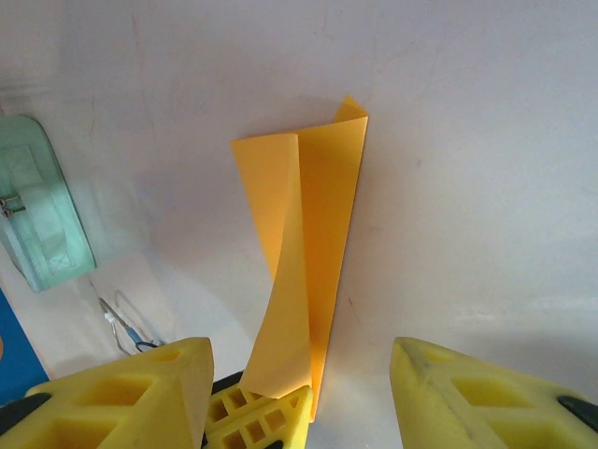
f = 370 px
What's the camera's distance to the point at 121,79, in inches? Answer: 10.7 in
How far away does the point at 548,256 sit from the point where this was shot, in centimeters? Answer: 10.8 cm
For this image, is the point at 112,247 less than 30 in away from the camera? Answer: yes
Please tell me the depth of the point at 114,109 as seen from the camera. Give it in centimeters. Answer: 30.3 cm
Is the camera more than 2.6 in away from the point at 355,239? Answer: yes
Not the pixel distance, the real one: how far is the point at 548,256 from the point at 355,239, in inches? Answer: 2.9 in
